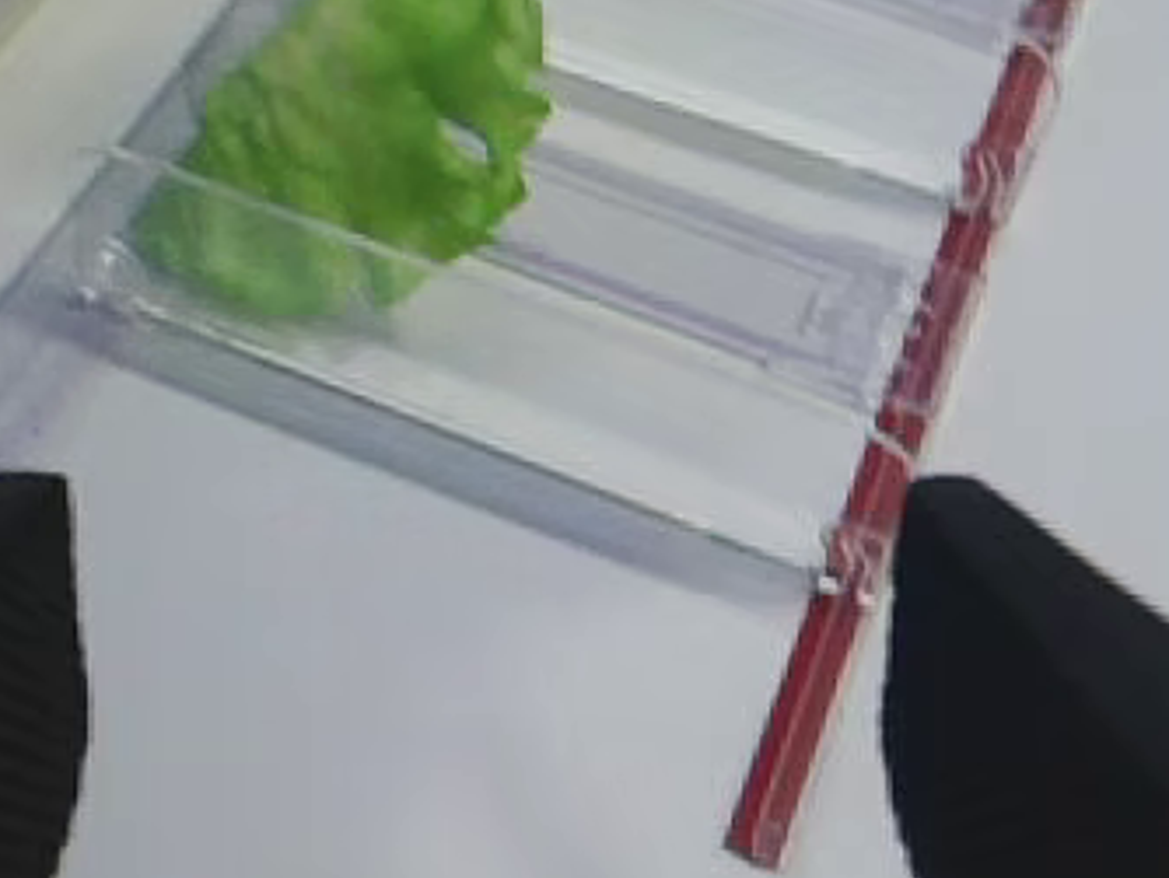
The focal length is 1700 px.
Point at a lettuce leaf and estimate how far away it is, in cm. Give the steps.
Position in the image: (390, 110)
Endpoints: (289, 18), (519, 206)
Apparent span = sqrt((519 - 289)^2 + (206 - 18)^2) = 297 px
True span: about 6.2 cm
Depth = focal length * true span / apparent span = 1700 * 6.2 / 297 = 35.5 cm
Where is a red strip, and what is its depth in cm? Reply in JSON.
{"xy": [831, 627], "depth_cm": 32.8}
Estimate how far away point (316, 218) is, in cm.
34.7
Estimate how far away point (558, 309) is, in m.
0.37
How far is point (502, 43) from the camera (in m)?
0.32
